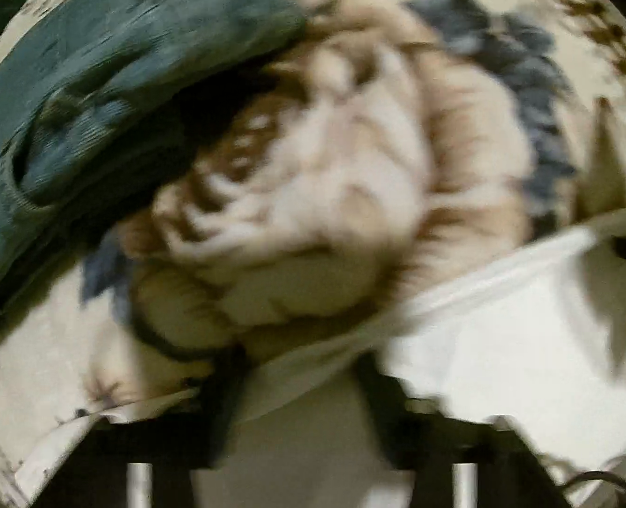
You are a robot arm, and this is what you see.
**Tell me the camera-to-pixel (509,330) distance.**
0.105 m

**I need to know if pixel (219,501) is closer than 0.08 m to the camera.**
no

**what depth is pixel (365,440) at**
0.108 m

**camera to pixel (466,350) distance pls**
0.106 m

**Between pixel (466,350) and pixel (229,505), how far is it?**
0.150 m

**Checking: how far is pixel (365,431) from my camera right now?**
0.108 m

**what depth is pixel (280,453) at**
0.109 m

